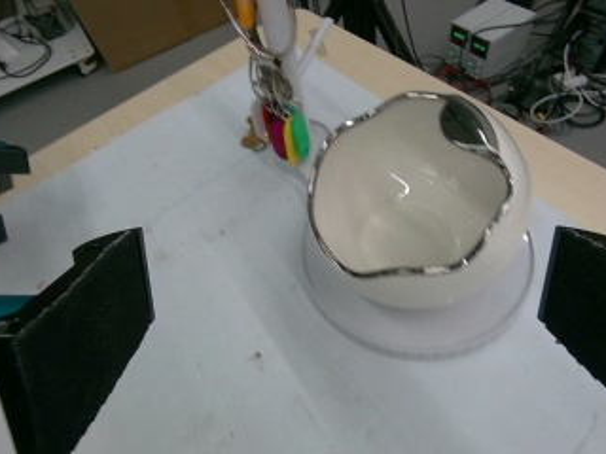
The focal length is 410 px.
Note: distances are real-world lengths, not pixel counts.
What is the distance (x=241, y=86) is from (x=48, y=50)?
1729 millimetres

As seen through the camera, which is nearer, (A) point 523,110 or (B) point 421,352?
(B) point 421,352

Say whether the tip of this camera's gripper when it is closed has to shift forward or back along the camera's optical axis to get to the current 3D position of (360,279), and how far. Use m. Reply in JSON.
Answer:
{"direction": "forward", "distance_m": 0.117}

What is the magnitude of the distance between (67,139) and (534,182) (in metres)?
0.52

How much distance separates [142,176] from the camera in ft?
1.35

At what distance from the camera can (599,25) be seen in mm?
1214

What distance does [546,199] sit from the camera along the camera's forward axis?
1.128 feet

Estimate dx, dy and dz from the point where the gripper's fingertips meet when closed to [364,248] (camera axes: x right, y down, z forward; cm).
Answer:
(3.8, 1.0, 19.7)

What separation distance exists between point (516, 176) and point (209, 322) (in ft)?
0.75

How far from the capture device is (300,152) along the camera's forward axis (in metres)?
0.35

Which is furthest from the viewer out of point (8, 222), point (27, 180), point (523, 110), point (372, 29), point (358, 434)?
point (372, 29)

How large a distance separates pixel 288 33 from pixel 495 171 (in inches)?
6.80

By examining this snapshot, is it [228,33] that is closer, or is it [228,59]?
[228,59]

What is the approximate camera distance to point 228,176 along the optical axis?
393 millimetres

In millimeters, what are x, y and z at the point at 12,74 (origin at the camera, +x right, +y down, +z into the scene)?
(-1192, -626, 1668)

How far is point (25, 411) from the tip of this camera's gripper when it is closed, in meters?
0.07

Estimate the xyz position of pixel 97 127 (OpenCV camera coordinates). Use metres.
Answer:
(-0.251, -0.122, 0.500)

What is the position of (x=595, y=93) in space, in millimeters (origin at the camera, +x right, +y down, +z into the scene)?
(886, -404, 1239)

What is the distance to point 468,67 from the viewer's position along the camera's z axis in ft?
4.43

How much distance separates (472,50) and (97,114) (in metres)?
1.37

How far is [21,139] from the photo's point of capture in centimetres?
156.4

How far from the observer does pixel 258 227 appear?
0.35 metres

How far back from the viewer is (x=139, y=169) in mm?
419

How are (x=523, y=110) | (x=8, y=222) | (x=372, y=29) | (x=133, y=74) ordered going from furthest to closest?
(x=133, y=74), (x=372, y=29), (x=523, y=110), (x=8, y=222)

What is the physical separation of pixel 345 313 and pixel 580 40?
4.756 ft

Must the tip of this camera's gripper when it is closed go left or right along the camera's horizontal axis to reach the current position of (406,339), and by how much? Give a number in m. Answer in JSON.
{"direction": "right", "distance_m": 0.059}

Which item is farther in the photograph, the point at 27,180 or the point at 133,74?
the point at 133,74
